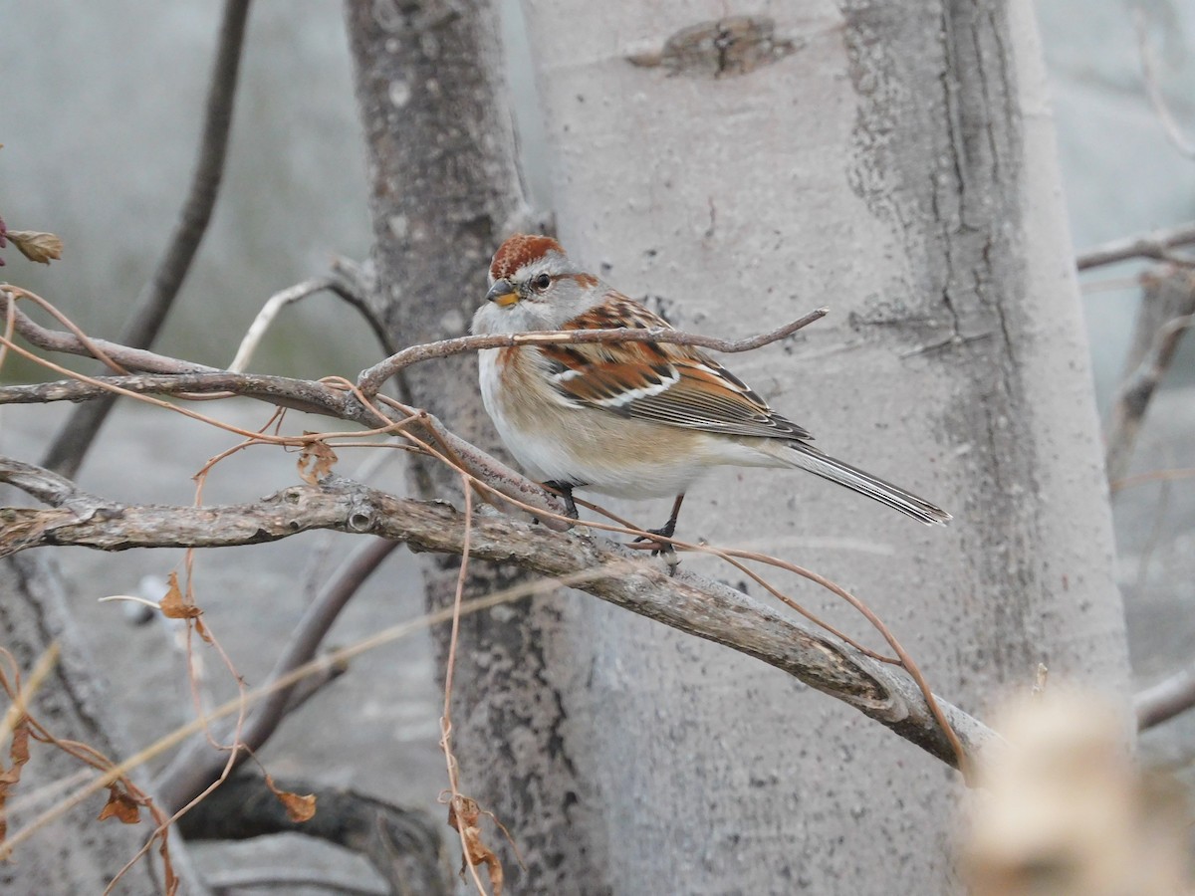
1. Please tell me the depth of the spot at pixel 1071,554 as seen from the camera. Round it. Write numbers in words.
twenty-one inches
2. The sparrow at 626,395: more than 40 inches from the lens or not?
no
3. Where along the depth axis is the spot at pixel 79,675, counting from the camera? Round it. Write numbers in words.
twenty-three inches
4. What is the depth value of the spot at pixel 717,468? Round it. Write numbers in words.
twenty-one inches
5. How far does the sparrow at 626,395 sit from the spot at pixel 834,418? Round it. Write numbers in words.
three inches
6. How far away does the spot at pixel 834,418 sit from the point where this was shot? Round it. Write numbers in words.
twenty-one inches
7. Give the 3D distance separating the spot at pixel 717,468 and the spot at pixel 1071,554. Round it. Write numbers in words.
four inches
